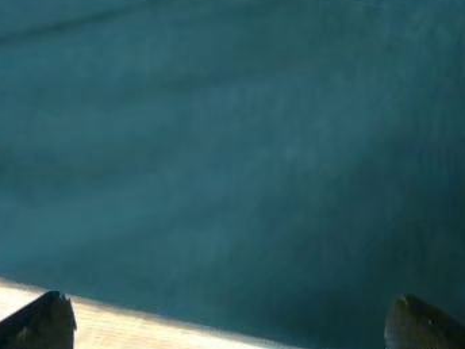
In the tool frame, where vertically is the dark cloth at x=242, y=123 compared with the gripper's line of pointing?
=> Up 0.6cm.
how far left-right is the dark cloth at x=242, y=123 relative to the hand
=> Right 0.5cm.
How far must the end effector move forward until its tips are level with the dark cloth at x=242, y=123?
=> 10.3cm.
